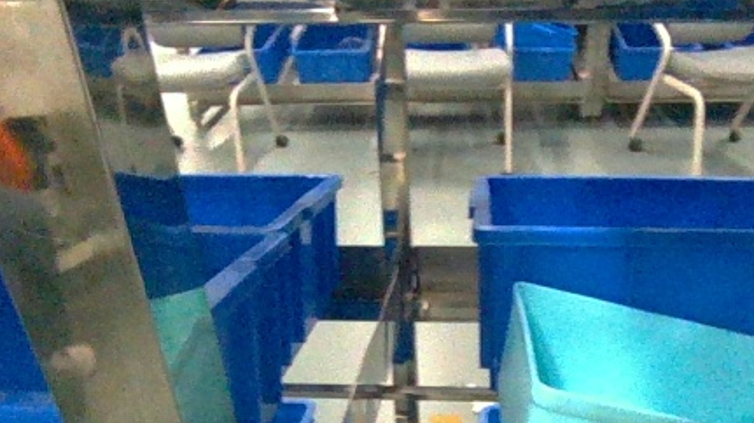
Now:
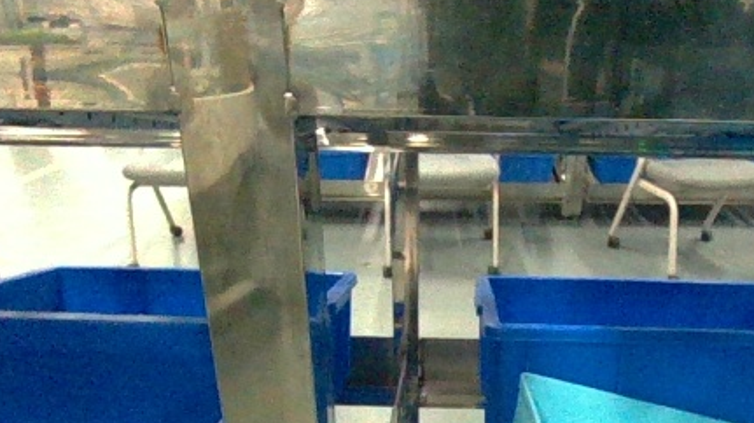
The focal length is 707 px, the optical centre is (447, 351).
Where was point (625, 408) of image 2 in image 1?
[634, 322]
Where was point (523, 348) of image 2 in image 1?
[519, 254]
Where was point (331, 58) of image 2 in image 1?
out of view
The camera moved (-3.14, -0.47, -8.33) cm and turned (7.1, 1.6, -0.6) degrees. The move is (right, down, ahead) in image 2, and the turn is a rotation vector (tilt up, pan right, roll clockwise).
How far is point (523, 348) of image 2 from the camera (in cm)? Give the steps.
In image 1: (519, 254)
Lens distortion: small
Without the rotation = (519, 254) rotated by (-7.1, -1.6, 0.6) degrees = (499, 343)
Disparity in x = 499 - 523 = -24 px
Pixels from centre = 499 - 447 = 52 px
Depth = (focal length * move right - pixels from centre * move ahead) / disparity = (707 * (-3.14) - 52 * (-8.33)) / (-24) = (-2219.98 - (-433.16)) / (-24) = -1786.82 / (-24) = 74.5 cm
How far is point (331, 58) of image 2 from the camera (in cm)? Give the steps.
In image 1: out of view, so can't triangulate
Depth ≈ 21.4 cm
